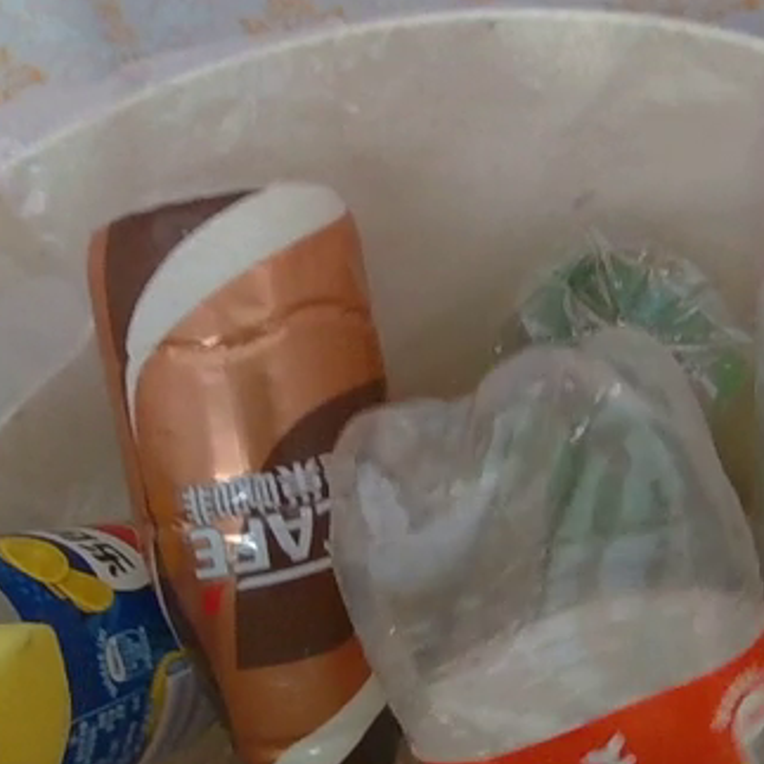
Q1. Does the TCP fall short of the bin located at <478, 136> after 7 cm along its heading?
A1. yes

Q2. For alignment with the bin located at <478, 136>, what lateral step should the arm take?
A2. right: 1.1 cm

